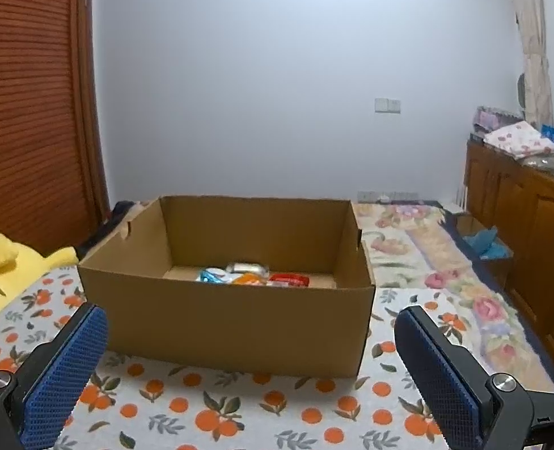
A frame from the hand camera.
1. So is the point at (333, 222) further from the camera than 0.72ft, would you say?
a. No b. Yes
b. Yes
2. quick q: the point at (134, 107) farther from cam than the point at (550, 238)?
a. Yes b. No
a. Yes
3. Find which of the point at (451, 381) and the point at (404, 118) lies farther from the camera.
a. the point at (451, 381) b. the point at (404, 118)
b. the point at (404, 118)
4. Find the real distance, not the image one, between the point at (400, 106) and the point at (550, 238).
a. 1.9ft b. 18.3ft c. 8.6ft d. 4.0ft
d. 4.0ft
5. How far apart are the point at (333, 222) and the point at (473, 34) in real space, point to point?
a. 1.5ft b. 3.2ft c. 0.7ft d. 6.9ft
d. 6.9ft
